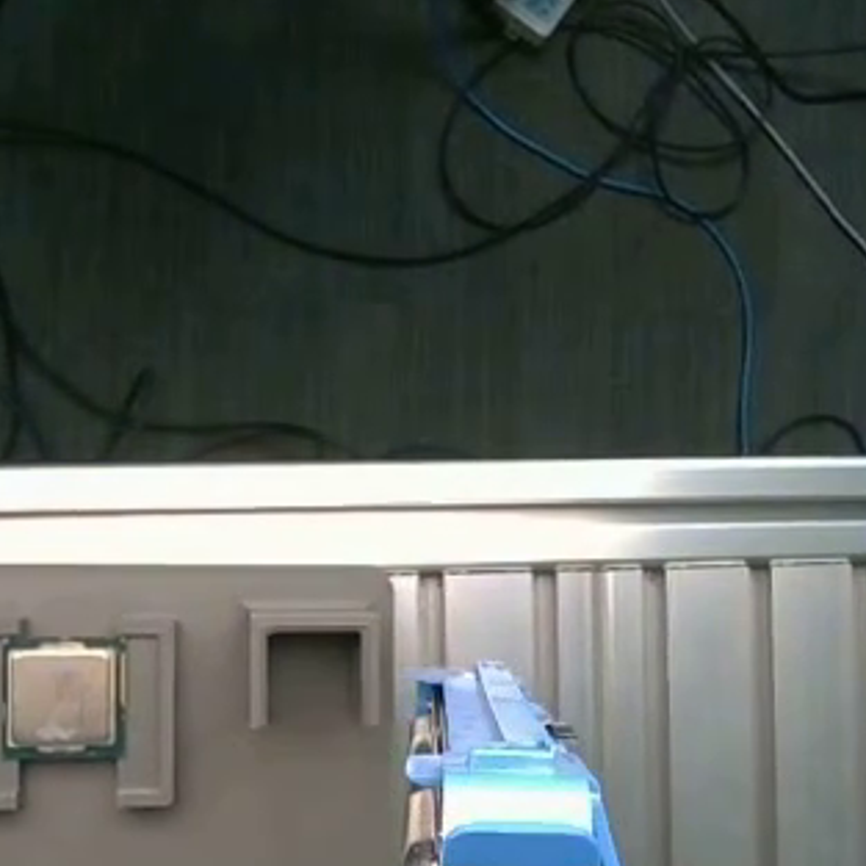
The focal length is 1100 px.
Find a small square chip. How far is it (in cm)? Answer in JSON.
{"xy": [65, 684], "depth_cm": 33.5}
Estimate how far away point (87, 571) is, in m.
0.347
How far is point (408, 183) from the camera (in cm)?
117.1
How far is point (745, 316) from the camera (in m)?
1.216
